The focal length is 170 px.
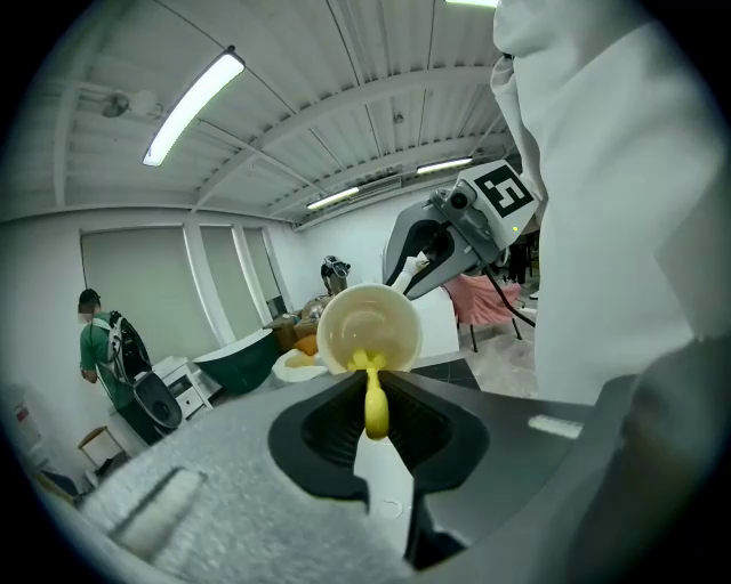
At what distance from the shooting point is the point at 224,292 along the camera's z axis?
8.023ft

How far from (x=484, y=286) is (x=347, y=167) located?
307.9cm

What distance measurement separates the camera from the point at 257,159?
178.1 centimetres

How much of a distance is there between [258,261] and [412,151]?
386.3 centimetres

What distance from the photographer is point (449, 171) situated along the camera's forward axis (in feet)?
11.793

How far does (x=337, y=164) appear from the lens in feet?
8.784

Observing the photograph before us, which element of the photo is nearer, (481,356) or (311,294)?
(481,356)

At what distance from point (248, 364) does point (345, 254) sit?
141.52 inches

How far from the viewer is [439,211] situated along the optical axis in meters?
0.185

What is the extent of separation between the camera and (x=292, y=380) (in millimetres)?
1626

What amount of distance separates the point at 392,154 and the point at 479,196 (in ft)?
11.574

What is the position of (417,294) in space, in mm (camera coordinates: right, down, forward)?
(50, 7, 172)

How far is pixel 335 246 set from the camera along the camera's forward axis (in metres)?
4.749

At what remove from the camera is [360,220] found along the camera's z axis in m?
4.486

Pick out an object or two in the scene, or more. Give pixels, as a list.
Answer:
- brush (374, 399)
- cup (369, 330)

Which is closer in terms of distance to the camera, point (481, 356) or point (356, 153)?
point (481, 356)

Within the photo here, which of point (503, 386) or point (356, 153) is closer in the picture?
point (503, 386)

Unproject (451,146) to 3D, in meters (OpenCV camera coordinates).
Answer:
(1.551, -2.648, 2.488)
